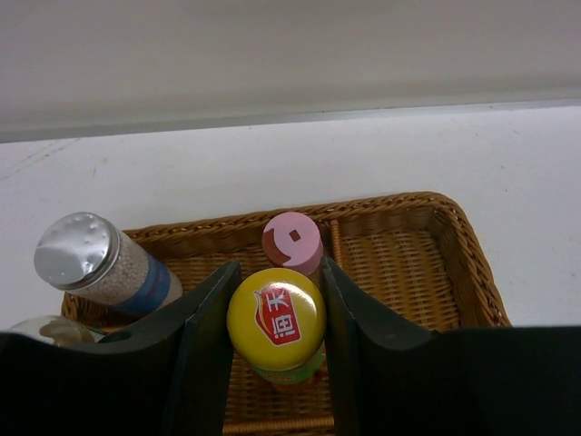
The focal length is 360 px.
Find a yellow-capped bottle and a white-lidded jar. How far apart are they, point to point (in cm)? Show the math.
Yellow-capped bottle: at (277, 318), depth ≈ 10.4 cm
White-lidded jar: at (85, 258), depth ≈ 25.4 cm
Gap in the image plane ≈ 14.4 cm
Depth gap = 25.4 - 10.4 = 15.0 cm
Total distance = √(gap in the image plane² + depth gap²) = √(14.4² + 15.0²) = 20.8 cm
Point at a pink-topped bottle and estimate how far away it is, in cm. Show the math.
Pixel: (291, 236)
Opposite edges: (264, 229), (322, 254)
Apparent size = √((322 - 264)² + (254 - 229)²) = 63 px
Real size ≈ 5.1 cm
Distance from the camera = focal length · real size / apparent size = 360 · 5.1 / 63 = 29.1 cm
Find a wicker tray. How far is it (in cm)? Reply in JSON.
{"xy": [408, 247], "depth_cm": 38.0}
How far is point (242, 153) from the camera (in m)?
0.478
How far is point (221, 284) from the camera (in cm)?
11.2
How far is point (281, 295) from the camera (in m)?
0.106
